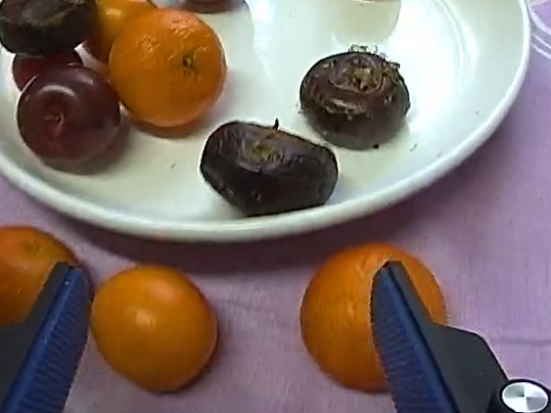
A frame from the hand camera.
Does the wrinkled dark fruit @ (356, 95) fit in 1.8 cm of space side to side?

no

